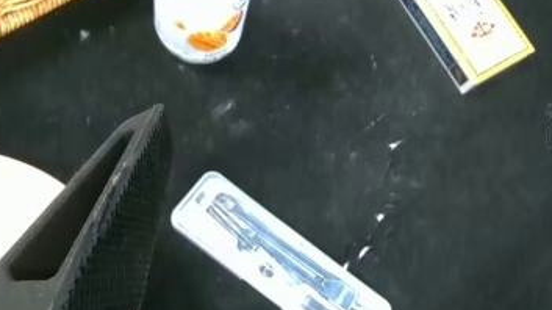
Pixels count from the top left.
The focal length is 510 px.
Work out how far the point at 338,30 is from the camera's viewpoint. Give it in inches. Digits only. 13.0
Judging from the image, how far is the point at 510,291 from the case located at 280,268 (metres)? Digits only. 0.145
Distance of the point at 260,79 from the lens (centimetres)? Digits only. 30.9
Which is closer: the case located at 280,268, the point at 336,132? case located at 280,268
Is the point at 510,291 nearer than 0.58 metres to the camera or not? yes
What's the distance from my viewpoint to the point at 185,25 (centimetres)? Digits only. 26.0
